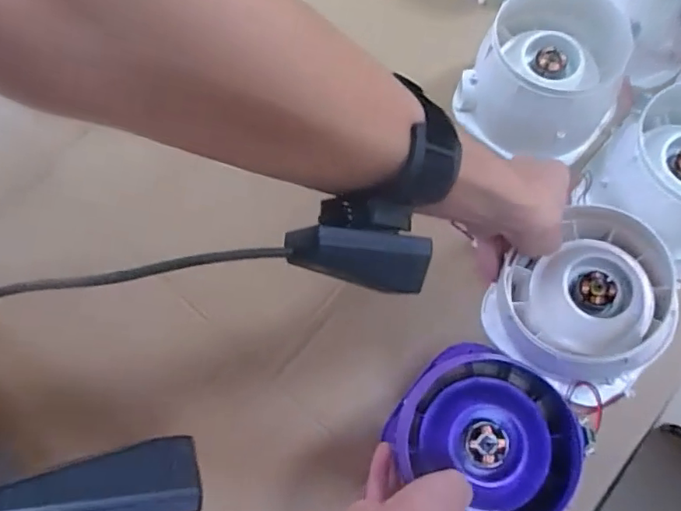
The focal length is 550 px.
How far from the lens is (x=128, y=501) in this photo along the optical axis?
20.0cm

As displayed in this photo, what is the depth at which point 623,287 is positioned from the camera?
399 mm

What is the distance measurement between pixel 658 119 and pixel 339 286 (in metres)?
0.318

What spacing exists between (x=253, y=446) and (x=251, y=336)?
9.4cm

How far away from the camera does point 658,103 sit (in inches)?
17.66

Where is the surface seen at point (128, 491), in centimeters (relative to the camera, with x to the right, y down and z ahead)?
(-7.6, 8.5, 20.2)

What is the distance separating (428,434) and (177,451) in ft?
0.749

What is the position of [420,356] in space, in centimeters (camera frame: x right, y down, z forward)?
(7.0, 8.7, 46.9)

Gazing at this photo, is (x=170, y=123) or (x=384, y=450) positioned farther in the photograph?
(x=384, y=450)

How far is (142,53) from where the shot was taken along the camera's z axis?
159mm

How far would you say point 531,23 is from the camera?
493mm

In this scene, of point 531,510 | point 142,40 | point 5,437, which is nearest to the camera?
point 142,40

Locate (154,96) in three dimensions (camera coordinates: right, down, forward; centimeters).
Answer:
(-5.9, -5.1, 17.9)

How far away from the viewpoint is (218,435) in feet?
1.472

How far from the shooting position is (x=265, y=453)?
442 mm

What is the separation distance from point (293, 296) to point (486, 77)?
0.260 metres

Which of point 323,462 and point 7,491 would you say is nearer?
point 7,491

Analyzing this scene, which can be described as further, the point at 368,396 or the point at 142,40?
the point at 368,396

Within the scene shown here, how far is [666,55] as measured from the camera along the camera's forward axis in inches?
19.16

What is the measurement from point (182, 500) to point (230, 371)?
0.267 metres

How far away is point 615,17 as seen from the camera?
1.489 feet

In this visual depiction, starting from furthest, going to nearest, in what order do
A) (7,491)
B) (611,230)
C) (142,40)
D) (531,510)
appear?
1. (611,230)
2. (531,510)
3. (7,491)
4. (142,40)
